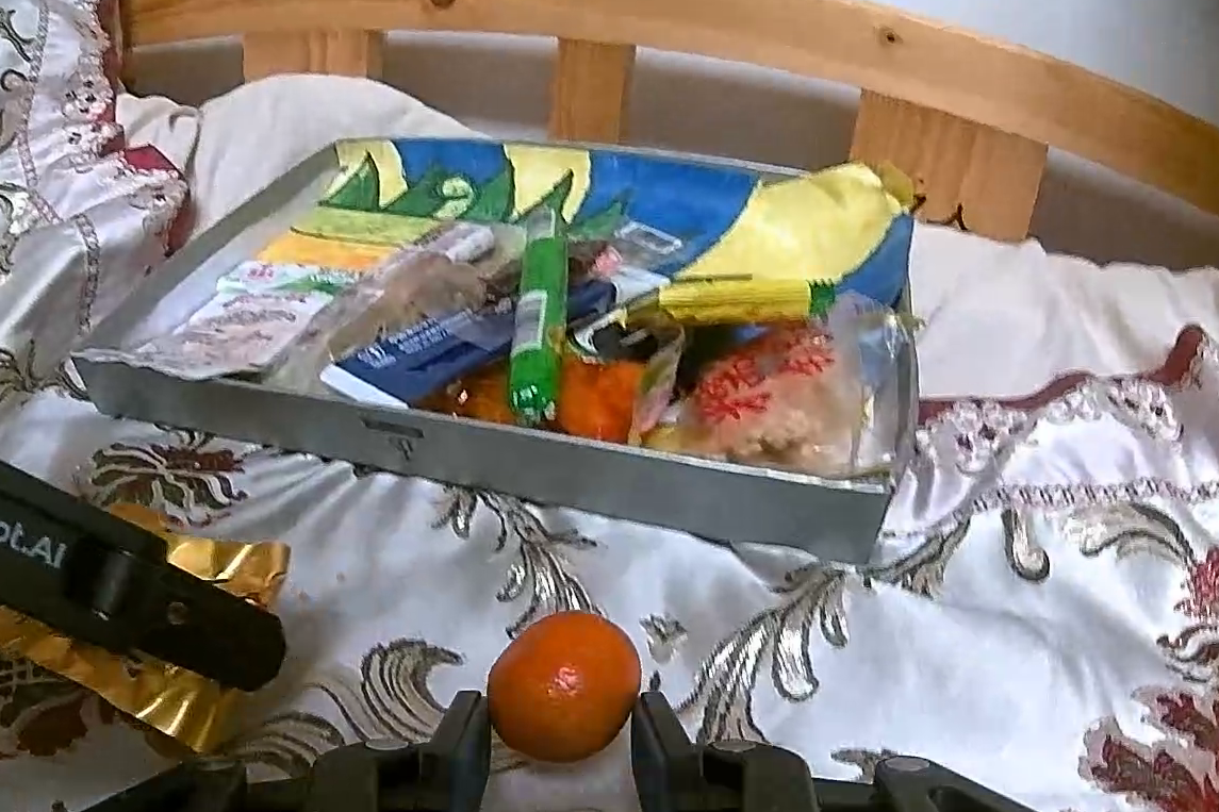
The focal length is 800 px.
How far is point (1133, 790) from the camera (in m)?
0.150
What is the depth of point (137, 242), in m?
0.379
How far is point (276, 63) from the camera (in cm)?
49.4
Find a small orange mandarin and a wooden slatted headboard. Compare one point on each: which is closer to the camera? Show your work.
Small orange mandarin: pixel (565, 686), depth: about 13.8 cm
Wooden slatted headboard: pixel (658, 18), depth: about 40.0 cm
Compare the depths: 13.8 < 40.0
Closer to the camera: small orange mandarin
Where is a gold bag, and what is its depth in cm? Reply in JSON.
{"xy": [168, 702], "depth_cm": 15.9}
